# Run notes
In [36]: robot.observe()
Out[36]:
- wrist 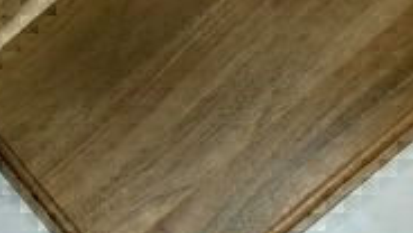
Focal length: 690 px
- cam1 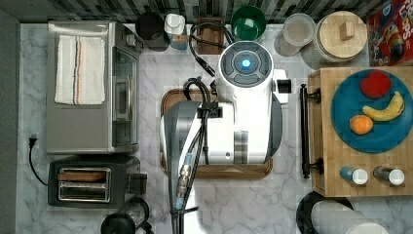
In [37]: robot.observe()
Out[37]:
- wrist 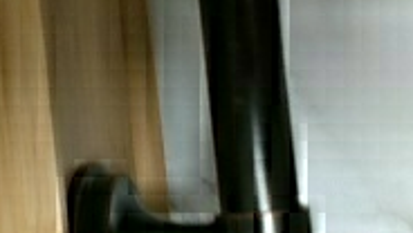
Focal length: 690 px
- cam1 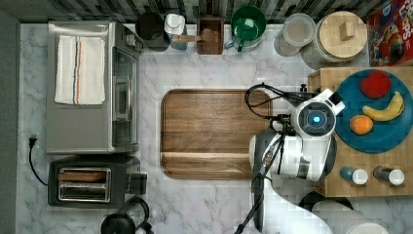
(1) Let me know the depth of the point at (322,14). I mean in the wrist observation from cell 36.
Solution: 465 mm
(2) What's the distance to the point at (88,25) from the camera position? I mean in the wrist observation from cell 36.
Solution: 465 mm
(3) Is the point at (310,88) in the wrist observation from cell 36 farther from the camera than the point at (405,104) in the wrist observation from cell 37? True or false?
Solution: true
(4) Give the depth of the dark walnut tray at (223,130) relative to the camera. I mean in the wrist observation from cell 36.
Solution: 457 mm
